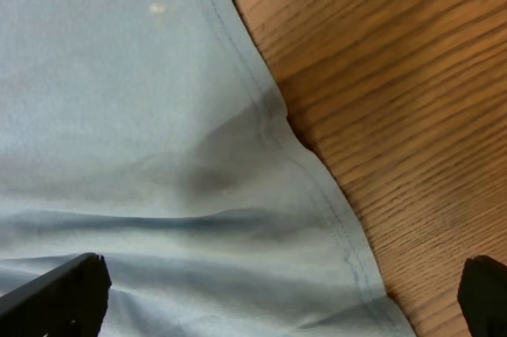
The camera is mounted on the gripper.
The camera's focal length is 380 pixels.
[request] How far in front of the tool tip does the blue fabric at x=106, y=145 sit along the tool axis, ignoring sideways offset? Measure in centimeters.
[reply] About 11.2 cm.
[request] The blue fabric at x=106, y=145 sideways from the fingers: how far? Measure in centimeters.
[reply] 9.7 cm to the left.
